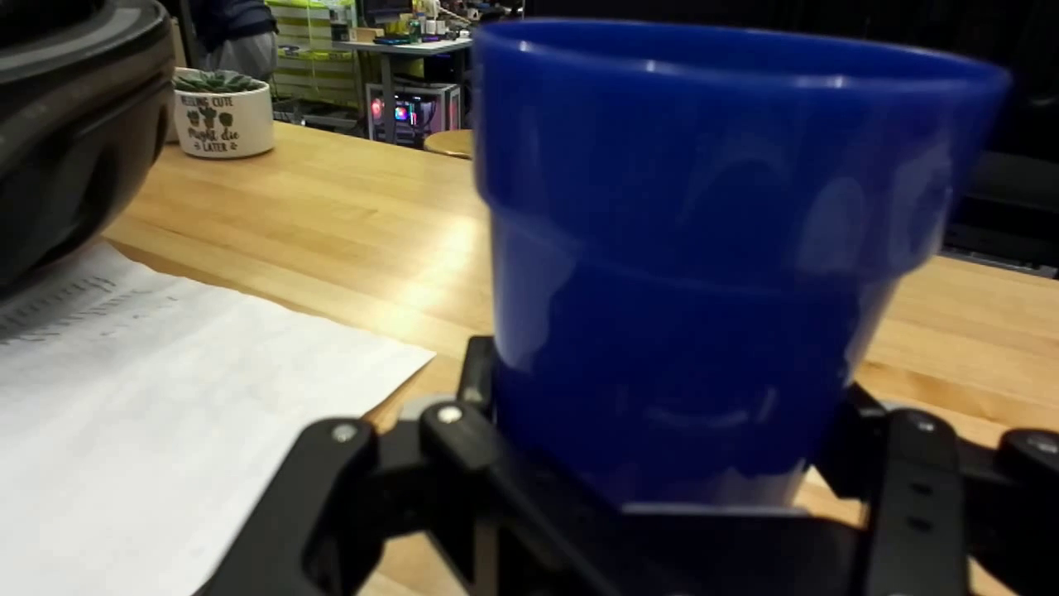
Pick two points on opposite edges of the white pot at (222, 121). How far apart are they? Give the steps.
Actual size ≈ 5.7 cm
Edges: (221, 93), (226, 158)
Size in pixels = sqrt((226 - 221)^2 + (158 - 93)^2) = 65 px
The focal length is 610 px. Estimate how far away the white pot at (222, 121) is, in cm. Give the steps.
Distance = focal length * actual size / size in pixels = 610 * 5.7 / 65 = 53.5 cm
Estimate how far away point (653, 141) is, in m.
0.077
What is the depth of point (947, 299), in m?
0.377
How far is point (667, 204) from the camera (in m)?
0.081
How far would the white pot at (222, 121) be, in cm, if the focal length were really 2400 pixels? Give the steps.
Distance = focal length * actual size / size in pixels = 2400 * 5.7 / 65 = 210.5 cm
